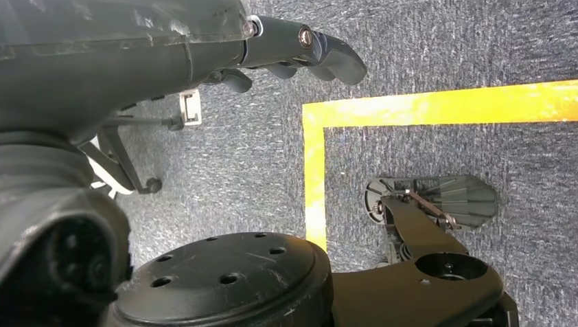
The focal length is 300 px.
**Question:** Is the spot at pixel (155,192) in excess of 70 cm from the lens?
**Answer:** Yes.

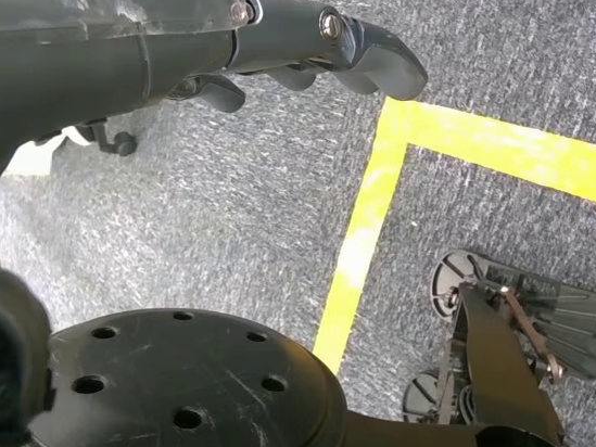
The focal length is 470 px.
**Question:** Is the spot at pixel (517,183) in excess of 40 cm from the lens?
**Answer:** Yes.

